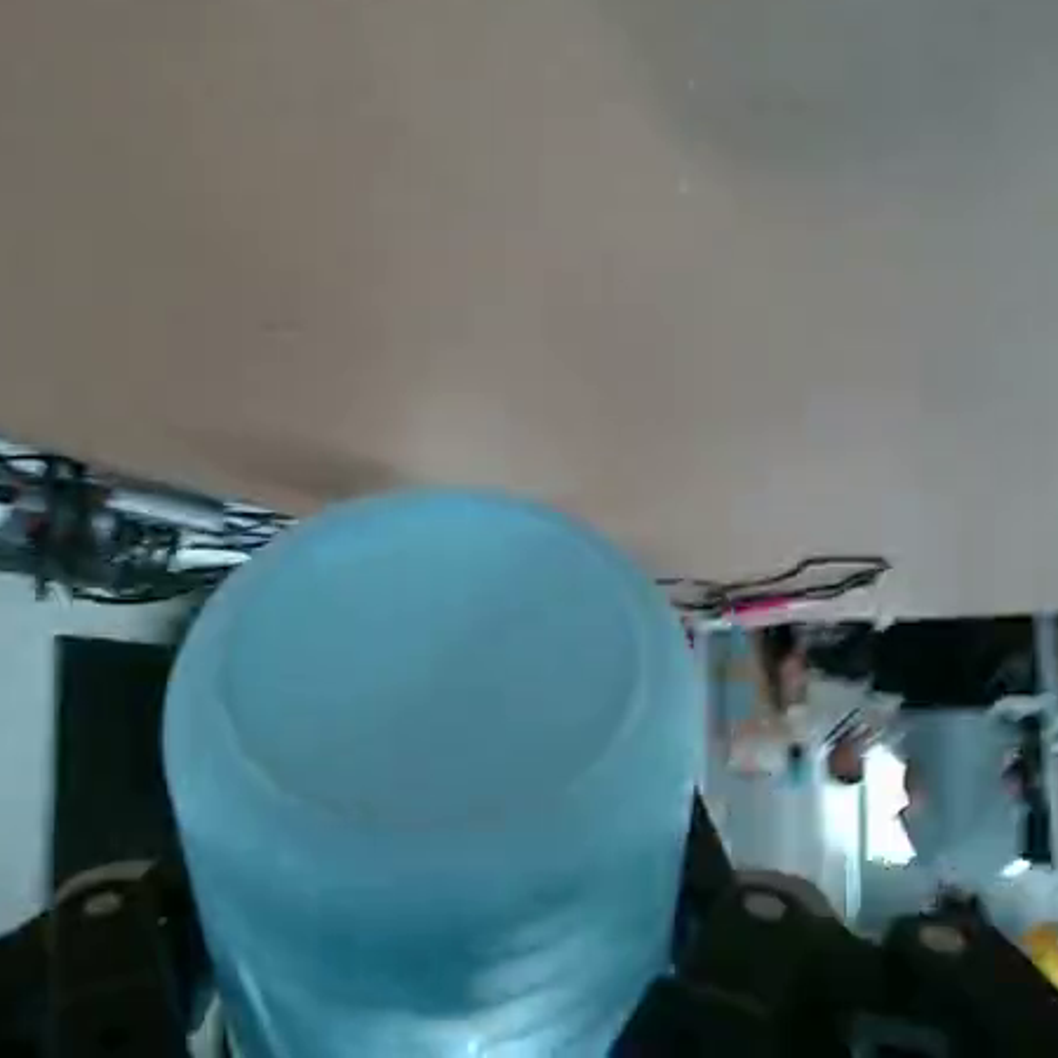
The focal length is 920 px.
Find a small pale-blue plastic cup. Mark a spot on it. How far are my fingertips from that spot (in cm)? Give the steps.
Where the fingertips would meet: pixel (461, 802), depth ~ 15.6 cm
Small pale-blue plastic cup: pixel (438, 732), depth ~ 9.2 cm
Forward = object depth - fingertip depth = 9.2 - 15.6 = -6.4 cm
Right of the fingertips ~ 0.1 cm
Down from the fingertips ~ -2.8 cm
Distance = sqrt(forward**2 + right**2 + down**2) = sqrt((-6.4)**2 + 0.1**2 + (-2.8)**2) = 7.0 cm
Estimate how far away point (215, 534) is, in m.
0.760
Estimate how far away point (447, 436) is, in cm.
52.2
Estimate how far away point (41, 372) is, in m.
0.454
